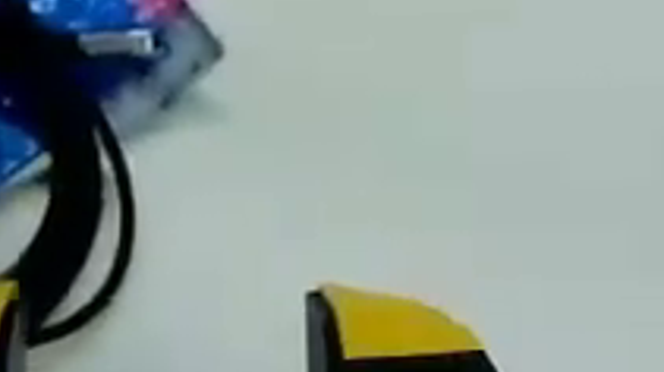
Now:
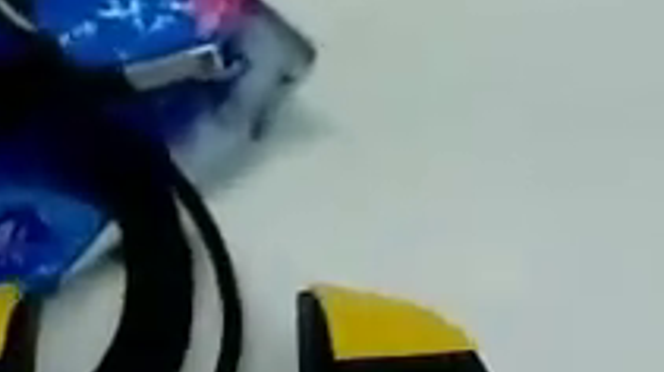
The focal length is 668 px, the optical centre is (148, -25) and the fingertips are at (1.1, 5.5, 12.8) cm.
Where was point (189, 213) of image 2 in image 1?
[108, 156]
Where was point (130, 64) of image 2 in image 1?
[82, 34]
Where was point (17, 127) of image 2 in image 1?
out of view
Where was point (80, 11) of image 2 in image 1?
out of view
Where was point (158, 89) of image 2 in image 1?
[99, 57]
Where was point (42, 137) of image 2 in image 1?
[4, 75]
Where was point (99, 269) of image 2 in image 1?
[29, 186]
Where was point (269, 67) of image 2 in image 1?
[185, 56]
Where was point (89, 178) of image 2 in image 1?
[34, 115]
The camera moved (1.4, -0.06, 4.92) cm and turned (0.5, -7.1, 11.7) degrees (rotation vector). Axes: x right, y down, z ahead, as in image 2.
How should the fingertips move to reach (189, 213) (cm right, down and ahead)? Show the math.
In image 1: (108, 156)
Lens distortion: too large to triangulate
Estimated depth ≈ 14.6 cm
Right of the camera ≈ 1.0 cm
Down from the camera ≈ 5.4 cm
From the fingertips = (right, down, depth) - fingertips = (1.0, 5.4, 14.6) - (1.1, 5.5, 12.8) = (-0.1, -0.1, 1.8) cm
Between the fingers? no
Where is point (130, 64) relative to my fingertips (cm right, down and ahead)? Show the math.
In image 1: (82, 34)
Lens distortion: small
Without the rotation = (82, 34) rotated by (-0.5, 7.1, -11.7) degrees = (178, 43)
Parallax in x = 178 - 130 = 48 px
Pixels from centre = 178 - 148 = 30 px
Depth = (focal length * move right - pixels from centre * move ahead) / parallax = (668 * 1.4 - 30 * 4.92) / 48 = (935.2 - 147.6) / 48 = 787.6 / 48 = 16.4 cm
Right of the camera = (x - centre x) * depth / focal length = (130 - 148) * 16.4 / 668 = -0.4 cm
Down from the camera = (y - centre y) * depth / focal length = (64 - (-25)) * 16.4 / 668 = 2.2 cm
From the fingertips = (right, down, depth) - fingertips = (-0.4, 2.2, 16.4) - (1.1, 5.5, 12.8) = (-1.5, -3.3, 3.6) cm
Between the fingers? no
